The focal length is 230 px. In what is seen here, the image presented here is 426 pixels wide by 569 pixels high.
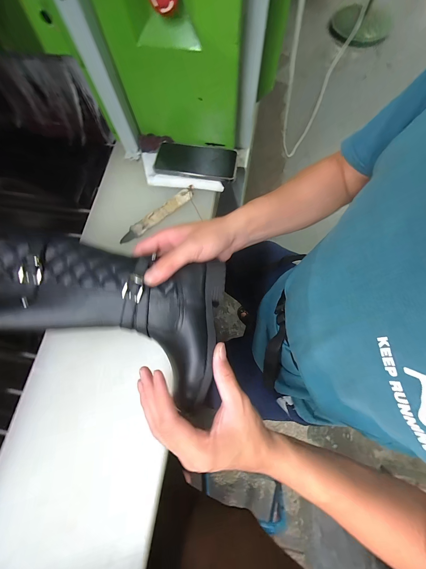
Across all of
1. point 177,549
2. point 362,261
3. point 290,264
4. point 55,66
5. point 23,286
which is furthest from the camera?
point 290,264

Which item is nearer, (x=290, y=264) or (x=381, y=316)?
(x=381, y=316)

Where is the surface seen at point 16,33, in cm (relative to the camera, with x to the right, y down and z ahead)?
(-30.1, -38.5, 35.6)

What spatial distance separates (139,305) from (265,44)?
450 millimetres

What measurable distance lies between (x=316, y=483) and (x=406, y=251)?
0.257m

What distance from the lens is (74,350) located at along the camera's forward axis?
0.407 m

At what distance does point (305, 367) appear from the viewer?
0.339 metres

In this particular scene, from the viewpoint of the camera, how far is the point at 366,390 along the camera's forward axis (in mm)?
230

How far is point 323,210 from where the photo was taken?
0.378 meters

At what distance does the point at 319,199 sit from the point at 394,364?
26.3 centimetres

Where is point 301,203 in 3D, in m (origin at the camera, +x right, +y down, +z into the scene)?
(0.137, -0.125, 0.358)

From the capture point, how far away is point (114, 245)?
16.71 inches

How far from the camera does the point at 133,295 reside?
0.928 ft

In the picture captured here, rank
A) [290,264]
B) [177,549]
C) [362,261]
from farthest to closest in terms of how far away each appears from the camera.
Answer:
[290,264]
[177,549]
[362,261]

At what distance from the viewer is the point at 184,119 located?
46.7 cm

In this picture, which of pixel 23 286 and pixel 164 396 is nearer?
pixel 164 396

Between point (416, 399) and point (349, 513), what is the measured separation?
170mm

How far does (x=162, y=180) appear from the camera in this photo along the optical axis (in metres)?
0.462

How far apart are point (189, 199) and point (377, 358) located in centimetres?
38.7

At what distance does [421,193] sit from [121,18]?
1.552 ft

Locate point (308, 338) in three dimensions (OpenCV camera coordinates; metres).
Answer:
(0.129, 0.073, 0.313)

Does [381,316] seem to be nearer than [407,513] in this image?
Yes

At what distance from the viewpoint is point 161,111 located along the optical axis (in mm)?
433
